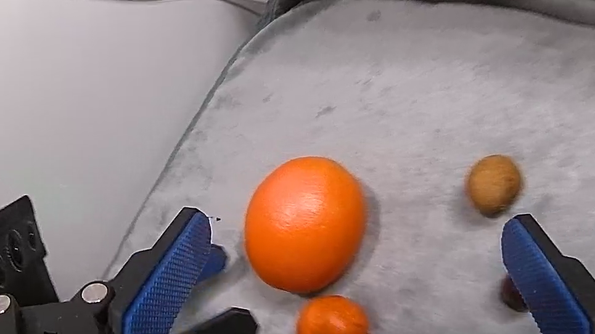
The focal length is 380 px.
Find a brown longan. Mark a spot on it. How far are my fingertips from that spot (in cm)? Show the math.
Where the fingertips would meet: pixel (354, 215), depth ≈ 12.9 cm
Brown longan: pixel (495, 193), depth ≈ 16.4 cm
Ahead = object depth - fingertip depth = 16.4 - 12.9 = 3.5 cm
Right of the fingertips ≈ 6.5 cm
Down from the fingertips ≈ 0.2 cm
Straight-line distance = √(ahead² + right² + down²) = √(3.5² + 6.5² + 0.2²) = 7.4 cm
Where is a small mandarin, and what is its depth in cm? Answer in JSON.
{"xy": [333, 329], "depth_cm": 15.7}
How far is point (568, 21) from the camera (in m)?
0.214
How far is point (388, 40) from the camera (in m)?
0.281
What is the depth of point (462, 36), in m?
0.248
